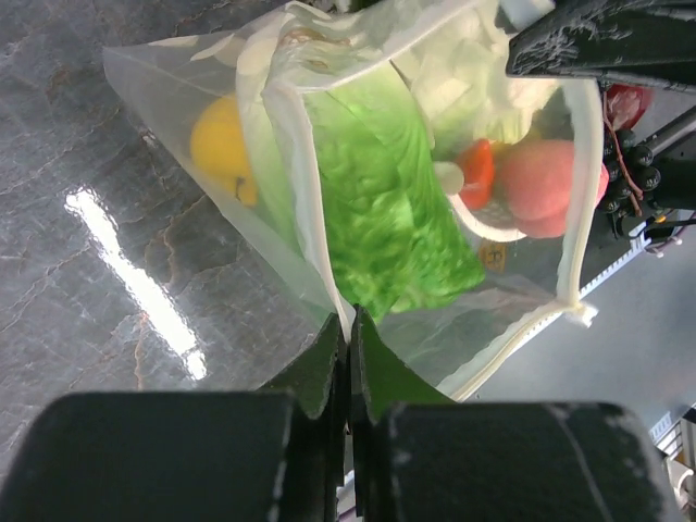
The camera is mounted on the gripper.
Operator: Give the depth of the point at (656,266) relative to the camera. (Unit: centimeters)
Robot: 62.4 centimeters
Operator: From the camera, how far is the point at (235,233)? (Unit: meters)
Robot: 0.345 meters
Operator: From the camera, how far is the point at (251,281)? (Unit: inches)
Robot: 14.1 inches
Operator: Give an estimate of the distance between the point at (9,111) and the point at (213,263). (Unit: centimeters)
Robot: 16.1 centimeters
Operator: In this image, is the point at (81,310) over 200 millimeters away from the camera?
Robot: yep
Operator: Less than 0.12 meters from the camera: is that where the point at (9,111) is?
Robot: nope
